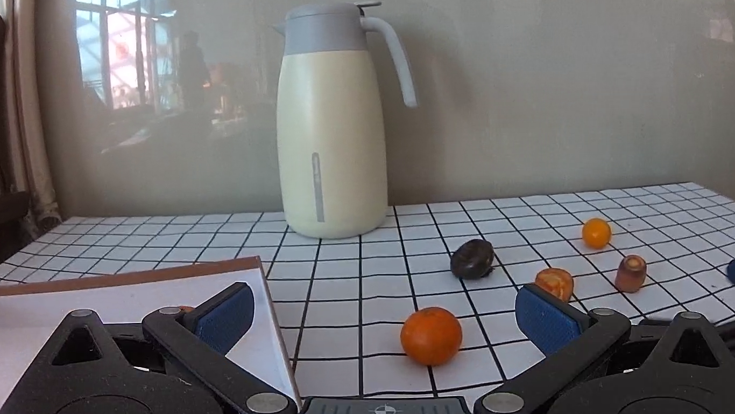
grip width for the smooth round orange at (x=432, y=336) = 40mm.
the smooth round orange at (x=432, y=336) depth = 248mm.
